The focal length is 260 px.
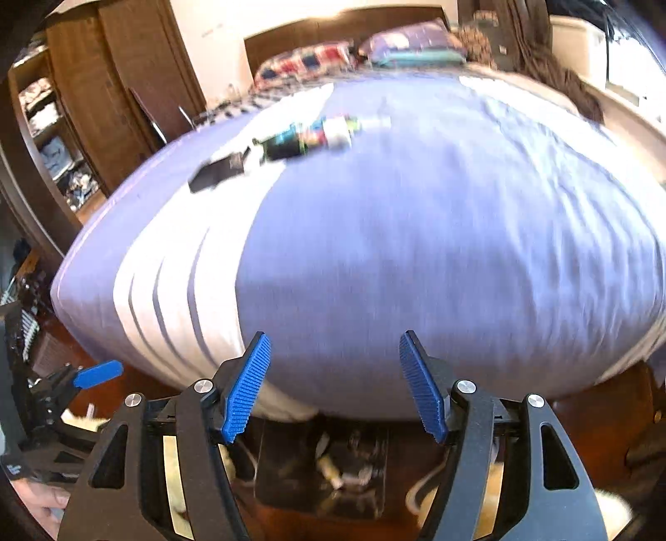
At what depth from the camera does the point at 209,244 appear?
19.9 cm

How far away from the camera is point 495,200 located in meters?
0.155

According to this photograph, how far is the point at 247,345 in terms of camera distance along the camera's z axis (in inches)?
6.81

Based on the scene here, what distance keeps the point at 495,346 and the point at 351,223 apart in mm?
126

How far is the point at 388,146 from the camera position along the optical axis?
23.9cm

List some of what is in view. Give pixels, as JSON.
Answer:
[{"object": "wooden wardrobe", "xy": [104, 83]}]

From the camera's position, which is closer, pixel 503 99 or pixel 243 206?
pixel 243 206

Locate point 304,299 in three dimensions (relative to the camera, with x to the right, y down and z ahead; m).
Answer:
(-0.017, 0.016, 0.160)

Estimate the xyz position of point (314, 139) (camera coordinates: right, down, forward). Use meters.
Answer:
(-0.021, -0.161, 0.277)

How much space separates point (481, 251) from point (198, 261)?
209 millimetres

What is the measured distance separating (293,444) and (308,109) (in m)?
0.763

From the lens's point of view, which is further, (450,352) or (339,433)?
(339,433)

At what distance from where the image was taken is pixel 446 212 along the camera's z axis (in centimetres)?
15.8

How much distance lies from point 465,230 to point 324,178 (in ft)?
0.430

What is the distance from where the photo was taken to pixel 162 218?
284mm

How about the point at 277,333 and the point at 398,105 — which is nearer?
the point at 277,333

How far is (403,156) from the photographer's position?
0.216 meters

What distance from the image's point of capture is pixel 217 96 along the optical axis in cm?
161.1
